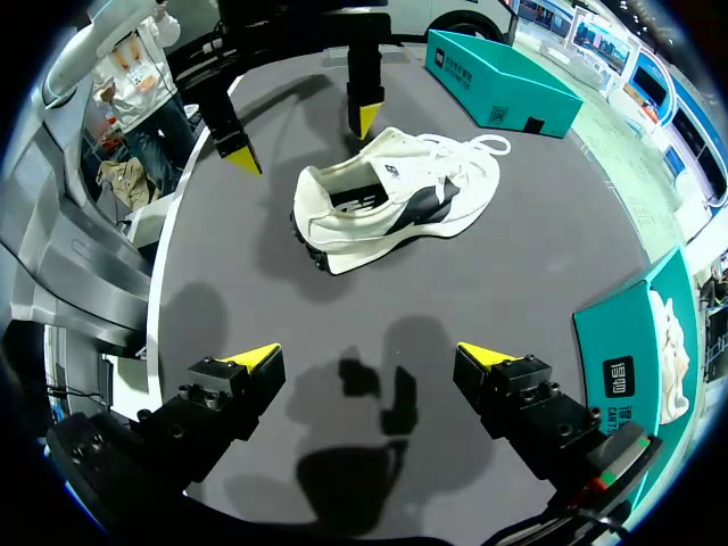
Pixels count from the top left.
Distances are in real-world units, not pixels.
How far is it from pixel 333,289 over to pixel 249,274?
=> 11.7 centimetres
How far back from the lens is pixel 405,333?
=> 25.5 centimetres
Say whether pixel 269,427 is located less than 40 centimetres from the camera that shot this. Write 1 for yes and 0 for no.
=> 1
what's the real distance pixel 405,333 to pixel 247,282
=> 20.6 centimetres
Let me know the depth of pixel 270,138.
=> 40.6 centimetres
